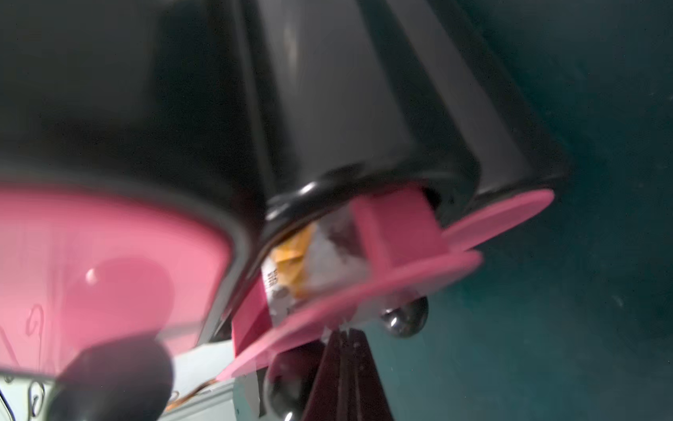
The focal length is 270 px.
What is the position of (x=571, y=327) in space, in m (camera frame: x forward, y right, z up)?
(0.110, 0.096, -0.044)

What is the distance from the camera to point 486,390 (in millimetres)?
141

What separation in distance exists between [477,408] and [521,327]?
0.173 feet

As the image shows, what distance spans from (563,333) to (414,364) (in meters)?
0.09

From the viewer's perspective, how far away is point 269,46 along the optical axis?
0.06m

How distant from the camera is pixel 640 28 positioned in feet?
0.29

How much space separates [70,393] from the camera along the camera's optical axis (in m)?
0.08

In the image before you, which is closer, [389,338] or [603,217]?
[603,217]

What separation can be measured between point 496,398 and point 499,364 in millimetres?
17

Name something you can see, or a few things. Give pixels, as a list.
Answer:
- white cookie (315, 262)
- slightly open pink drawer (386, 278)

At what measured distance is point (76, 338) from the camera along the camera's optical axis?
0.258ft

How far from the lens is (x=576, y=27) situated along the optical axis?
10.4cm

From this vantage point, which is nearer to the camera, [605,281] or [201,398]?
[605,281]

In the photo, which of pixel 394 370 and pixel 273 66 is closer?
pixel 273 66

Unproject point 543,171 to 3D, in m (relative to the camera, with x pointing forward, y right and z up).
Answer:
(0.087, 0.069, 0.012)

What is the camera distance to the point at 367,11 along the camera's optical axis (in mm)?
74

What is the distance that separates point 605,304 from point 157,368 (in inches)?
6.34

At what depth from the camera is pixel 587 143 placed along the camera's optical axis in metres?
0.10
